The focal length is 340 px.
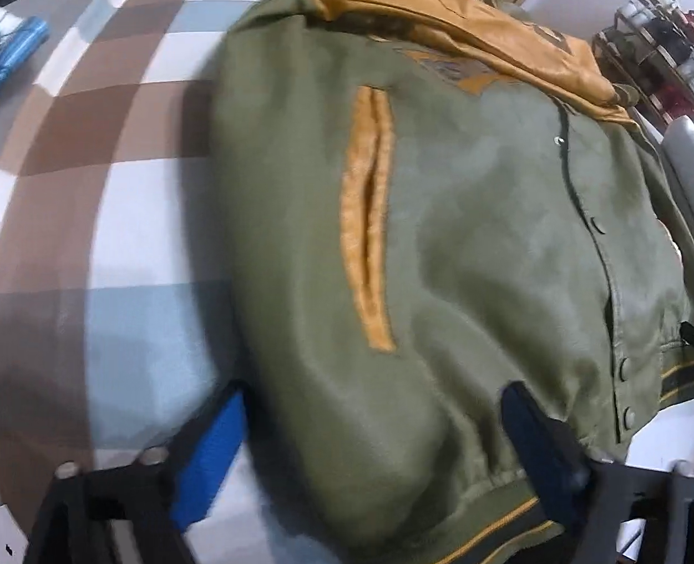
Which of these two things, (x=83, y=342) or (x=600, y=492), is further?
(x=83, y=342)

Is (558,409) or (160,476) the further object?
(558,409)

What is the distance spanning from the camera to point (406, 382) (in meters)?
0.098

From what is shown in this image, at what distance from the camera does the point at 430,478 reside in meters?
0.087

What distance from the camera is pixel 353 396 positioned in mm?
85

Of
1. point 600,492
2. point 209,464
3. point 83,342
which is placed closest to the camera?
point 600,492

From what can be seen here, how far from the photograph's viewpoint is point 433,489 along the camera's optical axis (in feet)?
0.285

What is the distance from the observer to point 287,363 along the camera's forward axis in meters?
0.086

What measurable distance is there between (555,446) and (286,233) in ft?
0.294

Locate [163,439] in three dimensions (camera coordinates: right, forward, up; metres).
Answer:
(-0.067, 0.101, -0.055)

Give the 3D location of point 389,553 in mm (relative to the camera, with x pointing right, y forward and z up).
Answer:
(11, 82, -84)

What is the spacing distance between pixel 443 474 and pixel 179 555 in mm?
77

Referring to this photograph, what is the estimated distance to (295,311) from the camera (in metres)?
0.088

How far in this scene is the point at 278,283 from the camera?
0.297 feet

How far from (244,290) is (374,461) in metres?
0.059

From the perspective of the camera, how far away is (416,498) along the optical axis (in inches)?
3.37

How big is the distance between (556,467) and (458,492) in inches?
1.50

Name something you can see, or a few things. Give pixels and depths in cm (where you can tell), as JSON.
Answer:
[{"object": "olive-green bomber jacket", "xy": [459, 261]}, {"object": "checked bedcover", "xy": [99, 139], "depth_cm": 12.3}]
